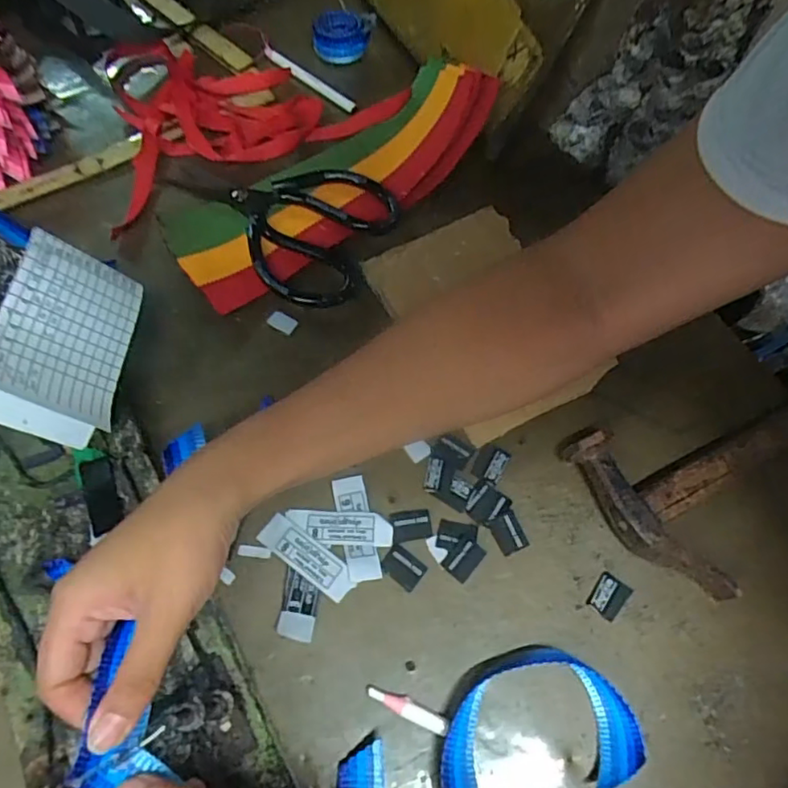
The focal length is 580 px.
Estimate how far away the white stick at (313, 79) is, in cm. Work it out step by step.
Opposite edges: (264, 49), (355, 110)
Real size parallel to the image plane ≈ 9.9 cm
Size in the image = √((355 − 264)² + (110 − 49)²) = 110 px
Distance = focal length × real size / size in the image = 580 × 9.9 / 110 = 52.2 cm
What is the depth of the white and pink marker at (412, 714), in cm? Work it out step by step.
Opposite edges: (367, 687), (447, 729)
Real size parallel to the image plane ≈ 4.9 cm
Size in the image = √((447 − 367)² + (729 − 687)²) = 90 px
Distance = focal length × real size / size in the image = 580 × 4.9 / 90 = 31.6 cm
